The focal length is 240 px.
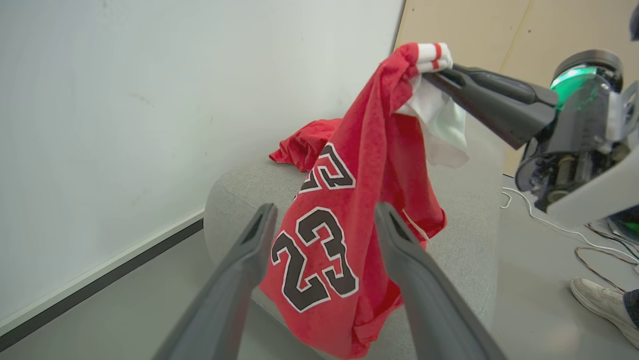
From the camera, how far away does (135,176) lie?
1.862ft

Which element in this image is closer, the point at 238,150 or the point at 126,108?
the point at 126,108

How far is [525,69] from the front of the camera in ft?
3.710

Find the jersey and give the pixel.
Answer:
[349,165]

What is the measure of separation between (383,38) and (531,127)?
1456mm

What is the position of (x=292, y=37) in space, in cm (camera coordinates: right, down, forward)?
(-8.9, -50.6, 78.9)

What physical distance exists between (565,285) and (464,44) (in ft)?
3.892

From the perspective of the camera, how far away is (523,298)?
772 mm

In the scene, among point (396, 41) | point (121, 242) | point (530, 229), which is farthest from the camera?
point (396, 41)

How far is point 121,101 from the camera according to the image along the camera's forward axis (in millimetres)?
480

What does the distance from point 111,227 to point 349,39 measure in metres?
1.102

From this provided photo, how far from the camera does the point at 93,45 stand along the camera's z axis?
1.338ft

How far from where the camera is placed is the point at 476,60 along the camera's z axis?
1.232m

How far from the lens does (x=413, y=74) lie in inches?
5.86

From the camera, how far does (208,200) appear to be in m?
0.510

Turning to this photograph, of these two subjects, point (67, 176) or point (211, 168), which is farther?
point (211, 168)

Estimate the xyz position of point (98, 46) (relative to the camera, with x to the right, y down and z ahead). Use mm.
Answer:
(-400, -261, 414)

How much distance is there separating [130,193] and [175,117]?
0.213 meters

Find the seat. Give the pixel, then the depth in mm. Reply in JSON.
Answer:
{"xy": [474, 220], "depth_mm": 468}
